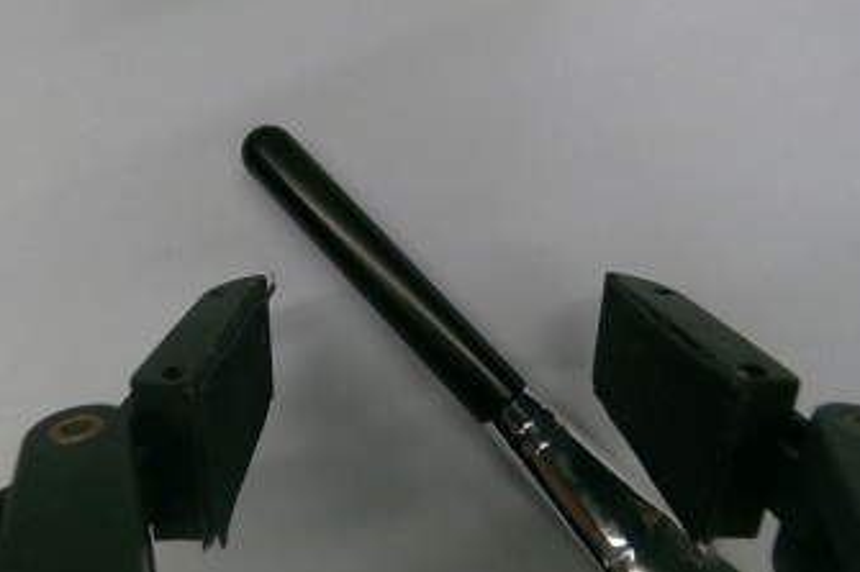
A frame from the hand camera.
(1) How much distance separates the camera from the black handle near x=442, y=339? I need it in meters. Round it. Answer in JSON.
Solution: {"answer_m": 0.11}
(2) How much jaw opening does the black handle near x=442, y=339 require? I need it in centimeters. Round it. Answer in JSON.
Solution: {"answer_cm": 1}
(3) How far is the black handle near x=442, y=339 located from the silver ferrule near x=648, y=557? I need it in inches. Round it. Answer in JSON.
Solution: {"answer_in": 2}
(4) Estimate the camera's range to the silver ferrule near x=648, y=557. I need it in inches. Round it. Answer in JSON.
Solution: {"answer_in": 4}
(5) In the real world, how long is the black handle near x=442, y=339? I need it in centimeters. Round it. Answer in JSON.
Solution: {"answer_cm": 7}
